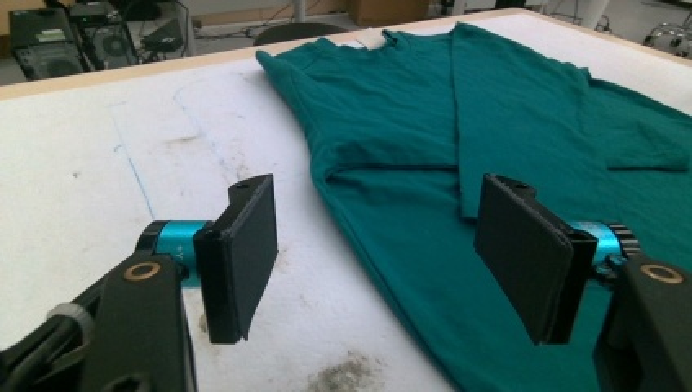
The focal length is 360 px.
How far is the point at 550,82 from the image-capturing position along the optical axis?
38.6 centimetres

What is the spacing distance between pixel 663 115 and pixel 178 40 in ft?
5.96

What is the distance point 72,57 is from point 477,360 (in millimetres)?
1464

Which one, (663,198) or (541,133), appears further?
(541,133)

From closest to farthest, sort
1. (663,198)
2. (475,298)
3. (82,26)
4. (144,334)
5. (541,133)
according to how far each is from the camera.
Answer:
(144,334) < (475,298) < (663,198) < (541,133) < (82,26)

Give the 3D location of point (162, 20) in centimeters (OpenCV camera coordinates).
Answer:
(-92.8, -88.7, 177.6)

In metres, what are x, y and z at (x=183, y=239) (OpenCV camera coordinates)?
(-0.036, 0.010, 0.079)

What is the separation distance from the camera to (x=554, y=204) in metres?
0.23

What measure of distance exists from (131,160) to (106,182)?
0.02 metres

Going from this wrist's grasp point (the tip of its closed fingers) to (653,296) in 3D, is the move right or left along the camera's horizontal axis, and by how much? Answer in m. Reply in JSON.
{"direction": "right", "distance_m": 0.042}

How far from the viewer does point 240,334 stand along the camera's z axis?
0.08 metres

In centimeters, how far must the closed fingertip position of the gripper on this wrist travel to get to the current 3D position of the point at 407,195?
12.0

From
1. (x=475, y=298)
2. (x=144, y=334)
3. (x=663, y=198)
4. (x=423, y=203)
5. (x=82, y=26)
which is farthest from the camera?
(x=82, y=26)

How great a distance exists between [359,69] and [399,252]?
23.8 cm

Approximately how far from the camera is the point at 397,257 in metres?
0.20

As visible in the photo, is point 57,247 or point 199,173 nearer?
point 57,247

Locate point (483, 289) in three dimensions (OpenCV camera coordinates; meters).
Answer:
(0.072, 0.049, 0.185)

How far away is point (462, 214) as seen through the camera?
0.719 feet

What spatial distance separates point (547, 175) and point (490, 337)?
14.5 centimetres

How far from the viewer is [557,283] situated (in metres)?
0.07

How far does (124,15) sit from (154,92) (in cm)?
136.0

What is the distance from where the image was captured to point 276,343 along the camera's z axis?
158mm

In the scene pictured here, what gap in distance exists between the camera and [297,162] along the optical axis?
25.6 centimetres

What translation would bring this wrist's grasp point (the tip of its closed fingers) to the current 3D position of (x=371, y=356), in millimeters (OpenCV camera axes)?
(2, 64, 43)

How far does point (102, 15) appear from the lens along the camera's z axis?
4.276 feet

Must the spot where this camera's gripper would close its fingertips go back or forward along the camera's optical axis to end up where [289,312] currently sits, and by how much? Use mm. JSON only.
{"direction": "forward", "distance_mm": 56}
